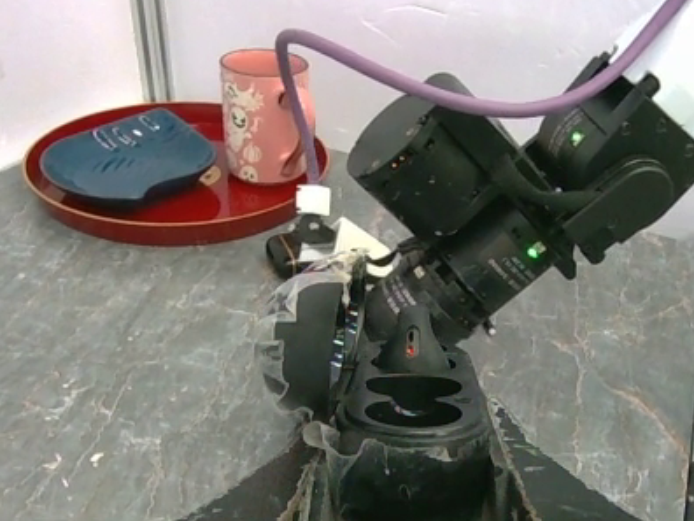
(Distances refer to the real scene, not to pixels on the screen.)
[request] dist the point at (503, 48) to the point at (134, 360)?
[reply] 50cm
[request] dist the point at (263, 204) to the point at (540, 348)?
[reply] 32cm
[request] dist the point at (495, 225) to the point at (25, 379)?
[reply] 34cm
